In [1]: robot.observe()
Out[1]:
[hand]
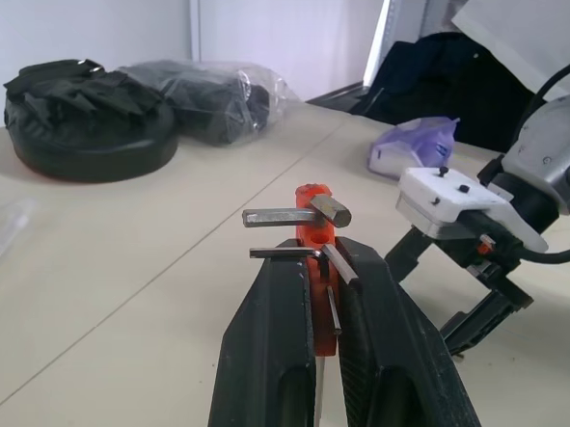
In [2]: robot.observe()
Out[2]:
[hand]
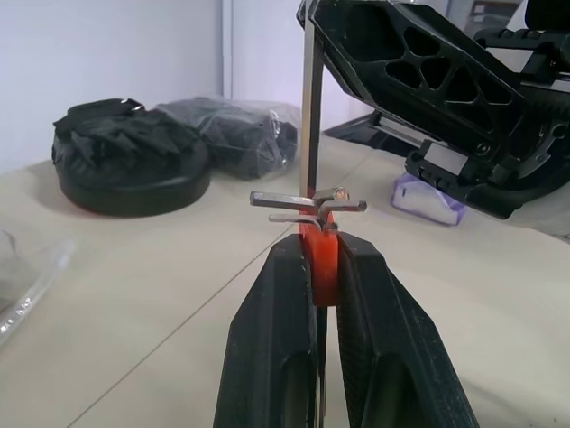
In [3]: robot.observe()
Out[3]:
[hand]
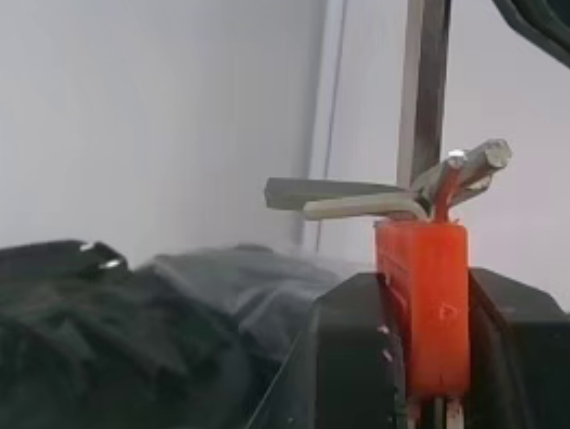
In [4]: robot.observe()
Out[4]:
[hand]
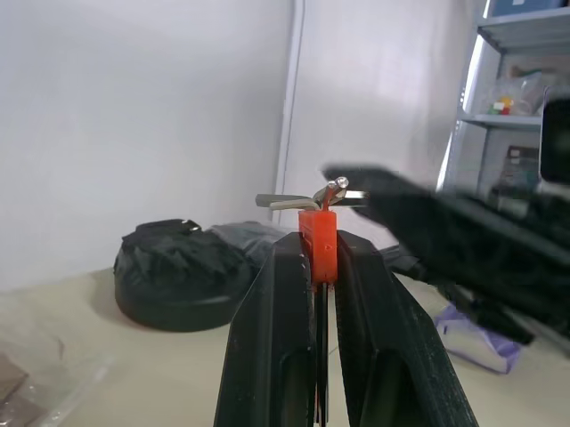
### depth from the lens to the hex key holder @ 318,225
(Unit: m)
0.087

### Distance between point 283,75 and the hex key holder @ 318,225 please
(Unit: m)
1.015

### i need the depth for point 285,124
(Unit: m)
1.049

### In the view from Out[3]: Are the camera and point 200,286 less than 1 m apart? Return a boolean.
true

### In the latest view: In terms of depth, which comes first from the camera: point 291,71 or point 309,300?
point 309,300

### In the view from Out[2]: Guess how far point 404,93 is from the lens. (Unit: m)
0.085

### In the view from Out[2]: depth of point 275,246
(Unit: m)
0.088

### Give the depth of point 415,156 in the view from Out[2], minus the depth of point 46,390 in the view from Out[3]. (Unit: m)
-0.330

